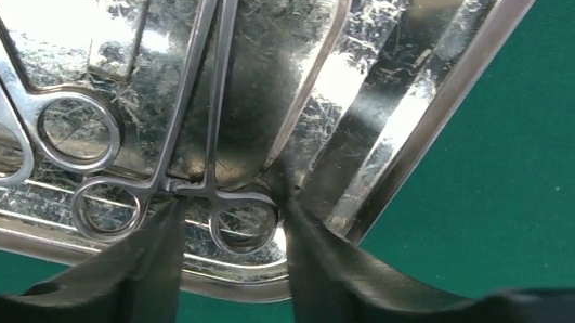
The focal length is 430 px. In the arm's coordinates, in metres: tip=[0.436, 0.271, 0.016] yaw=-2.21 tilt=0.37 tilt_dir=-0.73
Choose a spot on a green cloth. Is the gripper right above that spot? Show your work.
Green cloth: pixel (480, 221)
Going straight down, the gripper lands at: (233, 208)
Error right in the image ≈ 0.090 m
Error up in the image ≈ -0.008 m
Image right, in the arm's axes = (cos(yaw), sin(yaw)) = (cos(-2.21), sin(-2.21)) = (-0.597, -0.803)
Image up, in the arm's axes = (-sin(yaw), cos(yaw)) = (0.803, -0.597)
Move = error right × image right + error up × image up = 0.090 × (-0.597, -0.803) + (-0.008) × (0.803, -0.597) = (-0.060, -0.067) m
Goal = tip + move = (0.436, 0.271) + (-0.060, -0.067) = (0.376, 0.204) m
Length of the move = √((-0.060)² + (-0.067)²) = 0.090 m
Lined up (within 0.02 m)? 0.090 ≥ 0.02, so no
